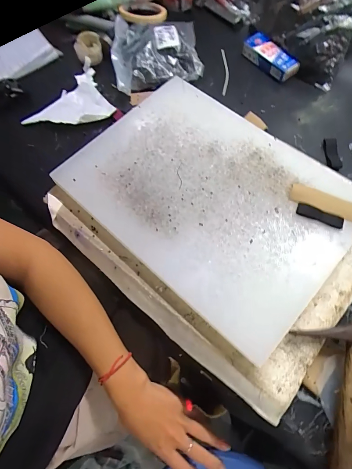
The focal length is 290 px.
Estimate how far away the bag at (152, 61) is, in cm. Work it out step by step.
Endpoints: (111, 62), (202, 62)
True size ≈ 17.4 cm
Apparent size = 202 - 111 = 91 px
Depth = focal length * true size / apparent size = 290 * 17.4 / 91 = 55.5 cm
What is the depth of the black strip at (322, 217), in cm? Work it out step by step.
Endpoints: (296, 207), (343, 225)
True size ≈ 6.2 cm
Apparent size = sqrt((343 - 296)^2 + (225 - 207)^2) = 50 px
Depth = focal length * true size / apparent size = 290 * 6.2 / 50 = 36.0 cm
